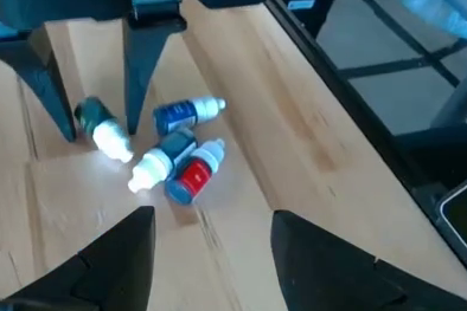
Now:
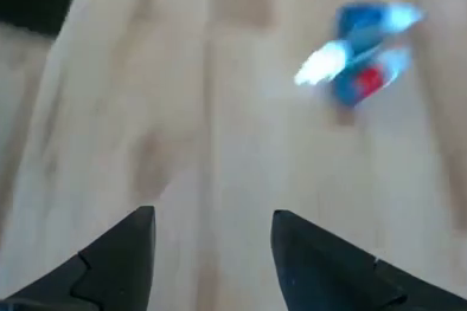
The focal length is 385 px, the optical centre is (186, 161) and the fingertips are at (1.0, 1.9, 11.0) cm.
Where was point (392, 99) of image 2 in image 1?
[223, 184]
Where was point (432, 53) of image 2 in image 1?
[244, 133]
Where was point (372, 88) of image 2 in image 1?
[200, 183]
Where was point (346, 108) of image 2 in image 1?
[182, 207]
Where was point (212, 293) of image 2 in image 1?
out of view
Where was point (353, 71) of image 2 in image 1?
[177, 169]
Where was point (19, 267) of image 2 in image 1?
out of view
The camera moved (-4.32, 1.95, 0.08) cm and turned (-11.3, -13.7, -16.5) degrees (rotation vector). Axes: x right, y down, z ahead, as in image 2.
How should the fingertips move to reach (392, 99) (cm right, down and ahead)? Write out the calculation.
Match in image 1: (223, 184)
Lens distortion: small
With the camera's turn undone = (223, 184) rotated by (11.3, 13.7, 16.5) degrees = (322, 132)
Shift in x = 322 - 392 = -70 px
Pixels from centre = 322 - 186 = 136 px
Depth = (focal length × move right - pixels from centre × move ahead) / shift = (385 × (-4.32) - 136 × 0.08) / (-70) = (-1663.2 - 10.88) / (-70) = -1674.08 / (-70) = 23.9 cm
Right of the camera = (x - centre x) × depth / focal length = (392 - 186) × 23.9 / 385 = 12.8 cm
Down from the camera = (y - centre y) × depth / focal length = (99 - 161) × 23.9 / 385 = -3.8 cm
Offset = (right, down, depth) - fingertips = (12.8, -3.8, 23.9) - (1.0, 1.9, 11.0) = (11.8, -5.7, 12.9) cm
Would the fingertips close on that exact spot? no
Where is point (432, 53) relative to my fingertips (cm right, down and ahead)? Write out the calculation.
Match in image 1: (244, 133)
Lens distortion: small
With the camera's turn undone = (244, 133) rotated by (11.3, 13.7, 16.5) degrees = (364, 84)
Shift in x = 364 - 432 = -68 px
Pixels from centre = 364 - 186 = 178 px
Depth = (focal length × move right - pixels from centre × move ahead) / shift = (385 × (-4.32) - 178 × 0.08) / (-68) = (-1663.2 - 14.24) / (-68) = -1677.44 / (-68) = 24.7 cm
Right of the camera ≈ 16.0 cm
Down from the camera ≈ -7.0 cm
Offset = (right, down, depth) - fingertips = (16.0, -7.0, 24.7) - (1.0, 1.9, 11.0) = (15.0, -8.9, 13.7) cm
Would the fingertips close on that exact spot? no
